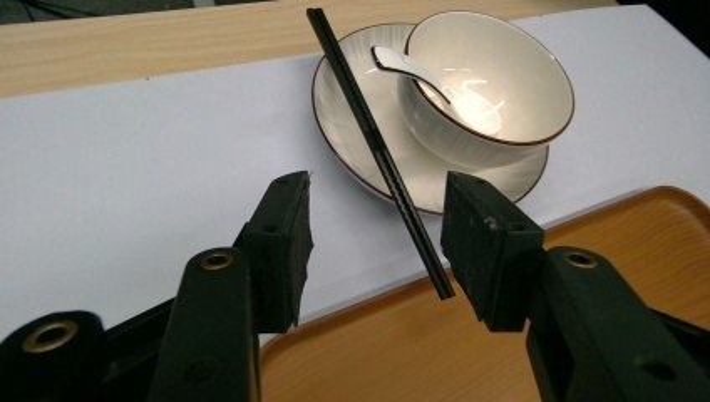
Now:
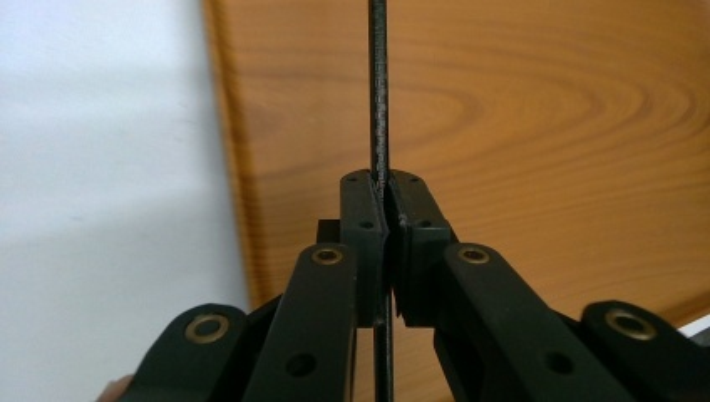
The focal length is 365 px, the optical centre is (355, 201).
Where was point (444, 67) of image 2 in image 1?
out of view
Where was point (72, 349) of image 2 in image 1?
out of view
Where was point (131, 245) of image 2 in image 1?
out of view
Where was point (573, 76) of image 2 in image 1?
out of view
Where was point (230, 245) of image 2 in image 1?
out of view
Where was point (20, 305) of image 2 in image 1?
out of view
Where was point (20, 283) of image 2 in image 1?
out of view
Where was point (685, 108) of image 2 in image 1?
out of view
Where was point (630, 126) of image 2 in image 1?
out of view
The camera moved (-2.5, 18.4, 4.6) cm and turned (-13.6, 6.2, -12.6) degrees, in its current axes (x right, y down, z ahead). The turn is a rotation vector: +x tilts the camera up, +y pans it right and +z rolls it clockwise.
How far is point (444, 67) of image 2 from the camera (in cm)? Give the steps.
Match in image 1: out of view, so can't triangulate
Estimated depth ≈ 16.9 cm
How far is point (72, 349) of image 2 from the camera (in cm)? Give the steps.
Match in image 1: out of view, so can't triangulate
Estimated depth ≈ 10.5 cm
